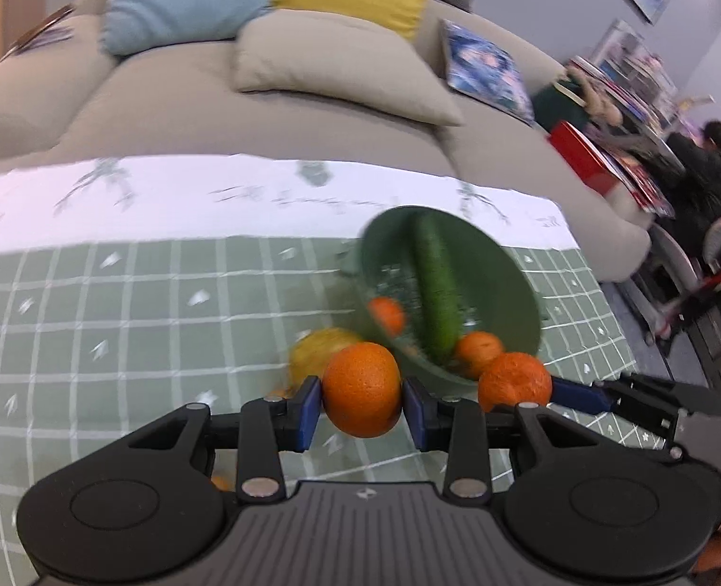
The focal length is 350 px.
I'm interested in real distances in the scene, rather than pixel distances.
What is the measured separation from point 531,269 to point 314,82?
488mm

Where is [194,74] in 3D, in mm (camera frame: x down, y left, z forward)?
(-423, 322, 534)

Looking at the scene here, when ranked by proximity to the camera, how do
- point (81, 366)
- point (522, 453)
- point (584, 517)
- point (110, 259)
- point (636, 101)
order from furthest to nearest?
point (636, 101) → point (110, 259) → point (81, 366) → point (522, 453) → point (584, 517)

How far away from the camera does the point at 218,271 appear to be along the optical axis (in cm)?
33.0

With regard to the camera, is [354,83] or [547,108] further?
[547,108]

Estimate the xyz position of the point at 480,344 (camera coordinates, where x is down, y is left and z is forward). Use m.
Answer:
(0.049, -0.112, 0.317)

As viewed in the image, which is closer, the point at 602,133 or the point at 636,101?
the point at 636,101

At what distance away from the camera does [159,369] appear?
25.5 centimetres

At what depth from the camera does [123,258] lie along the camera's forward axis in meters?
0.30

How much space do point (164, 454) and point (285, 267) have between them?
0.30 meters

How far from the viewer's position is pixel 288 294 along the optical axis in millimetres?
342

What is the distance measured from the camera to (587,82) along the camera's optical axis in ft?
2.98

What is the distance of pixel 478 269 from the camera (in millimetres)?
392

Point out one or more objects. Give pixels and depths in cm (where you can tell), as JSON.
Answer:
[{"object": "orange", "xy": [362, 388], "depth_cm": 13.3}, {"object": "person", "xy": [715, 173]}, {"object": "cucumber", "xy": [435, 287], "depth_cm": 33.3}, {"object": "yellow-green fruit", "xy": [316, 350], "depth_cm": 25.7}, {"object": "green bowl", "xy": [497, 259], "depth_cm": 37.6}]

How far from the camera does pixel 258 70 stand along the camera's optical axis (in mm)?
509

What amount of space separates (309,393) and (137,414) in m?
0.20

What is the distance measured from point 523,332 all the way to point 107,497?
1.174ft

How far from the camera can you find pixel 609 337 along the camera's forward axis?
49.4cm
